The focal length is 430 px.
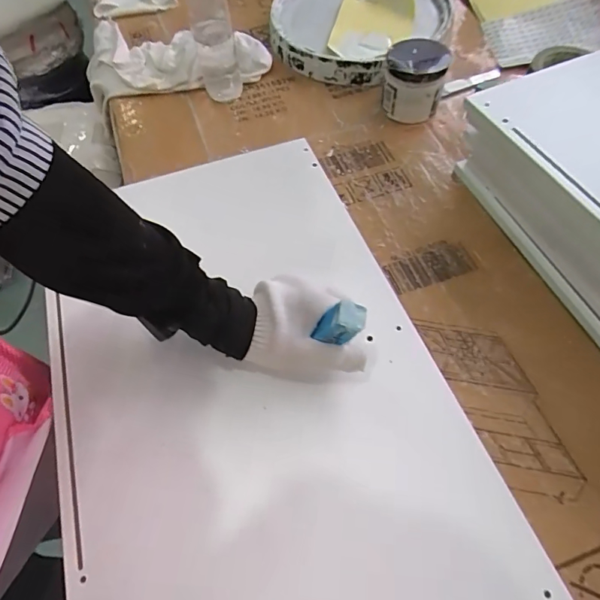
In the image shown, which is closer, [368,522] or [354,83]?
[368,522]

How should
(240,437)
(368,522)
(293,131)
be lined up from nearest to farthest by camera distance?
(368,522) → (240,437) → (293,131)

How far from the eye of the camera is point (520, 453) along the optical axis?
374 mm

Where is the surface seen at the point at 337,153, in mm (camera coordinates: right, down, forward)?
(50, -195, 572)

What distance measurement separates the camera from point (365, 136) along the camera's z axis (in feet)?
1.890

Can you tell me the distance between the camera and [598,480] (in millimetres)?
357

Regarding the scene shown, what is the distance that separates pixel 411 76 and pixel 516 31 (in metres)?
0.257

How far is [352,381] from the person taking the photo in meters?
0.400

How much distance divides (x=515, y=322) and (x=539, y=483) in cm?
15.4

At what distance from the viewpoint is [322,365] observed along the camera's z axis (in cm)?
37.8

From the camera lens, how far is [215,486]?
0.373 meters

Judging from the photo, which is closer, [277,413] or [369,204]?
[277,413]

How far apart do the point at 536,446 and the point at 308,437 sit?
0.199 metres

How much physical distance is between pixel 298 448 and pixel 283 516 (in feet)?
0.183

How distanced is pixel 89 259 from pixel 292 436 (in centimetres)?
22.5

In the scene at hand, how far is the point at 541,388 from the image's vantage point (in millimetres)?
401

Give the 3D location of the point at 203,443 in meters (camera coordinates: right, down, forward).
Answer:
(-0.088, 0.131, 0.392)

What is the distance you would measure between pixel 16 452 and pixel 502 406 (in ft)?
1.420

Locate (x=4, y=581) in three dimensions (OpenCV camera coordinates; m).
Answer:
(-0.272, 0.260, 0.397)

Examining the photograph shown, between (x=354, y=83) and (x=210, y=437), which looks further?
(x=354, y=83)

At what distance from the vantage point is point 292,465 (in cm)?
37.7

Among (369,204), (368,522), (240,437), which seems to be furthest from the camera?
(369,204)

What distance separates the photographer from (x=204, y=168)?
557 millimetres
